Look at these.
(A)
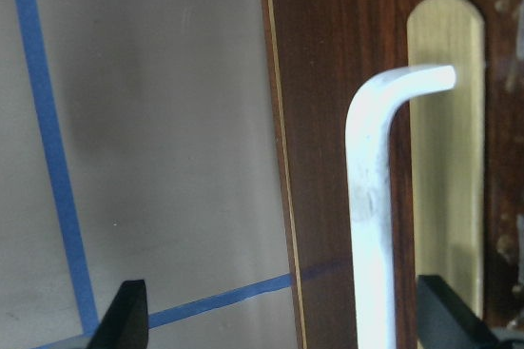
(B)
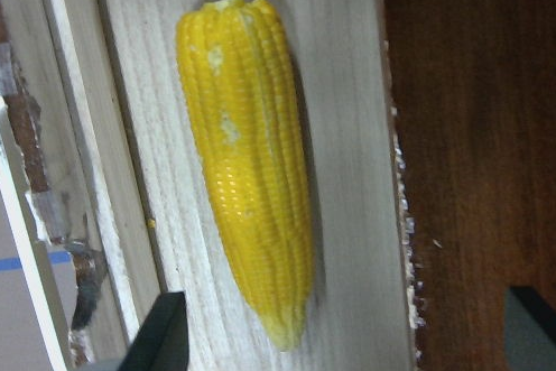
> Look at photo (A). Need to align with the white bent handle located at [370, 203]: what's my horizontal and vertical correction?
3cm right; 4cm up
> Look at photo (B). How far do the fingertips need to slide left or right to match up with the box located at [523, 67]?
7cm right
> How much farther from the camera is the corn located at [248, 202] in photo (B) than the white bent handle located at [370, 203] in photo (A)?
10cm
